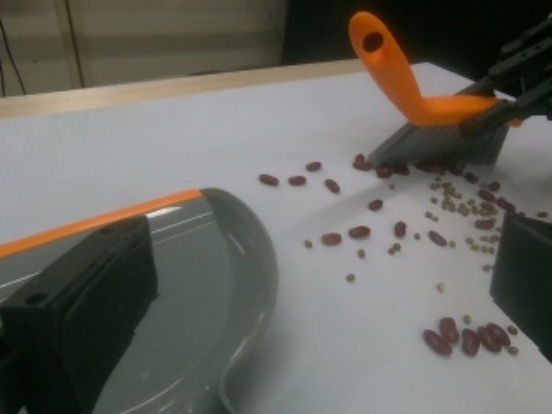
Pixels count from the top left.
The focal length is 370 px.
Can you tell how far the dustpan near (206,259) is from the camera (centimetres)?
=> 22.4 cm.
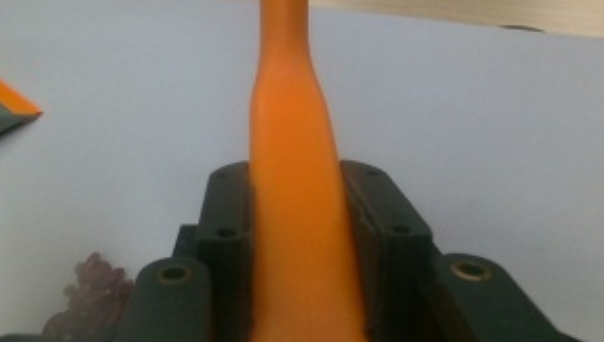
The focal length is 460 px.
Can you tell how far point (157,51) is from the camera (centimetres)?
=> 34.4 cm.
